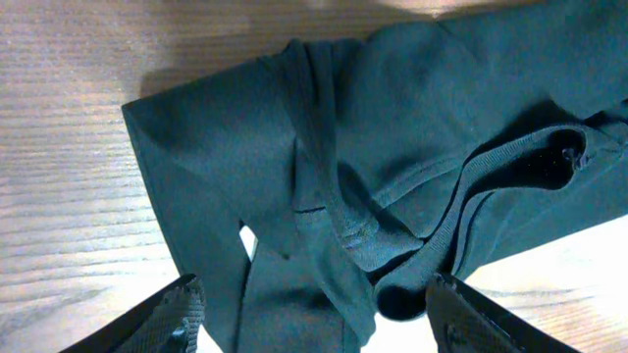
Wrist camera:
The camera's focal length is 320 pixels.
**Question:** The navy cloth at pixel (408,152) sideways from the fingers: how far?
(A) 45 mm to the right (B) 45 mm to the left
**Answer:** A

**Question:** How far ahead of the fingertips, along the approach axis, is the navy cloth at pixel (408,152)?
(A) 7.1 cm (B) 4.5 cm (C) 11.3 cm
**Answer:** A

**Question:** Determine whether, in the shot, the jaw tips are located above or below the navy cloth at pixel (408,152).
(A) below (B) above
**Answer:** A

